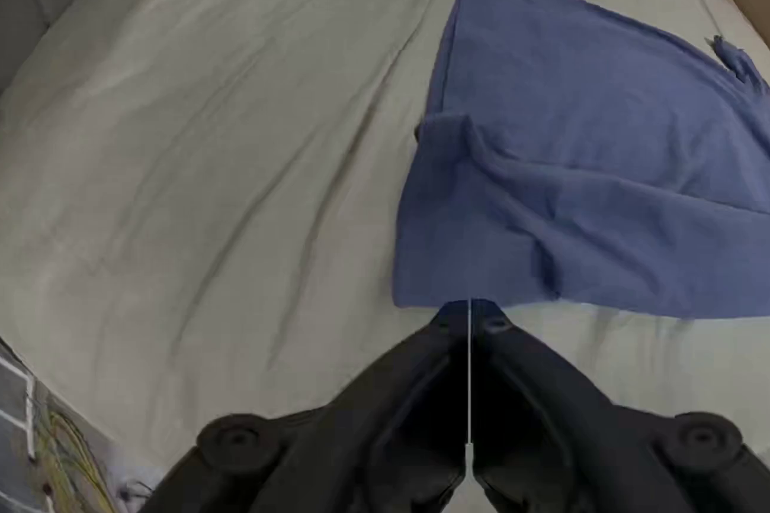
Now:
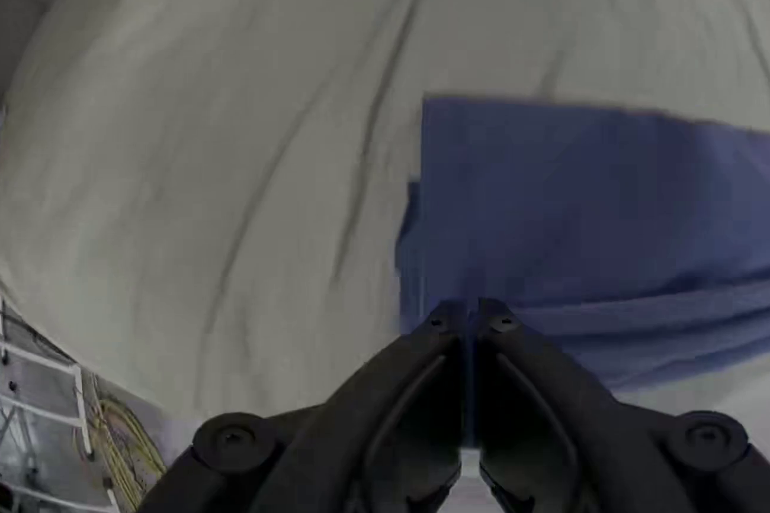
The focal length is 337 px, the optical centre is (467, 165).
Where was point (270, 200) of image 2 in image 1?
[228, 260]
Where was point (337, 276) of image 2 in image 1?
[279, 338]
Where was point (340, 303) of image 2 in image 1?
[279, 361]
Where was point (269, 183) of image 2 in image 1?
[229, 244]
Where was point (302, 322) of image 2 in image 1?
[245, 372]
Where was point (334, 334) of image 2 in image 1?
[272, 388]
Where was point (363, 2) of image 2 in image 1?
[334, 80]
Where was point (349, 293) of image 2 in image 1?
[288, 354]
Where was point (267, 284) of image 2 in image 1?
[218, 334]
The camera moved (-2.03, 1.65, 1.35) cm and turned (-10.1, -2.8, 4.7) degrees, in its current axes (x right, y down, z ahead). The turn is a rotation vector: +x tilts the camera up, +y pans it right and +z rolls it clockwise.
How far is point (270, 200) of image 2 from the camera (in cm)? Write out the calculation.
Same point in image 1: (228, 260)
Lens distortion: too large to triangulate
Estimated depth: about 14.2 cm
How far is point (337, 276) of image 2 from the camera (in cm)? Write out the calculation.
Same point in image 1: (279, 338)
Lens distortion: too large to triangulate
Estimated depth: about 13.6 cm
